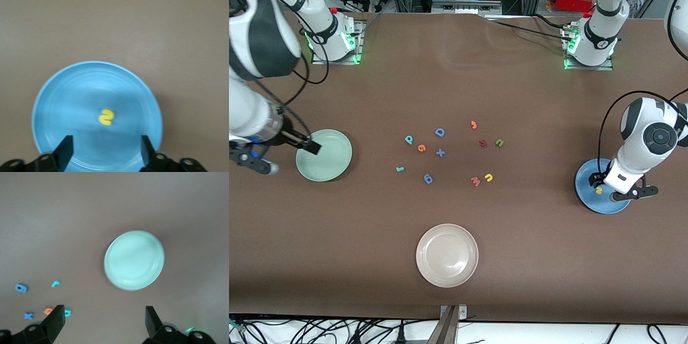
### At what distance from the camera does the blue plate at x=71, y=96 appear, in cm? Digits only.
22.1

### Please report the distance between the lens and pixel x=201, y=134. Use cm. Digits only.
21.6

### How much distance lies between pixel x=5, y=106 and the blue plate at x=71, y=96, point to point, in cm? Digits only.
12.7

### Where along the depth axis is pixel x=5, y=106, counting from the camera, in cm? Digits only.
24.3

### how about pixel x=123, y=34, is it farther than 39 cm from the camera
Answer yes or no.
no

